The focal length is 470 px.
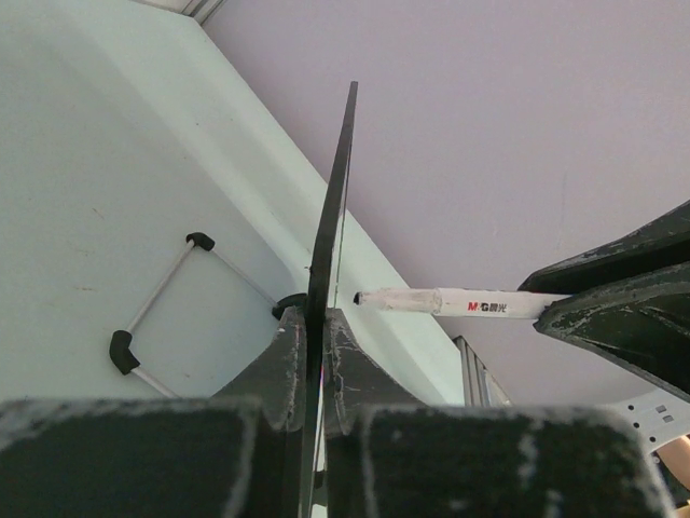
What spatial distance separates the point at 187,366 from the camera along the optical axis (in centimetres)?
30.3

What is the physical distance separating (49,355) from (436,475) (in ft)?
0.848

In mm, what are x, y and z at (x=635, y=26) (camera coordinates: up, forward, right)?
(324, 661, 405)

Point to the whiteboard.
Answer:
(335, 216)

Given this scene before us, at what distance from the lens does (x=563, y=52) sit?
687 mm

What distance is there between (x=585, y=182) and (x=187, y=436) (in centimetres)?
81.9

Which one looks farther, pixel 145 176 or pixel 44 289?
pixel 145 176

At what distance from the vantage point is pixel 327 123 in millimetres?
777

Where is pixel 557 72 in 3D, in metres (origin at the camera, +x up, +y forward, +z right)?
(0.275, 0.697, 0.314)

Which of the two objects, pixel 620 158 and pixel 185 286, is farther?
pixel 620 158

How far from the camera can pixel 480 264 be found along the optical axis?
81.5 centimetres

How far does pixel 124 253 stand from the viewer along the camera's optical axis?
316mm

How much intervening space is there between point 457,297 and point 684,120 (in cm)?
71.9

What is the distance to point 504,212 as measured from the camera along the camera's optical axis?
0.778 meters

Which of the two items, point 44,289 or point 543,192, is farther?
point 543,192

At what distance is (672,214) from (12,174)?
35.2 cm

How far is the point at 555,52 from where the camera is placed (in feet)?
2.258

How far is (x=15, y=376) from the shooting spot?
0.701 feet
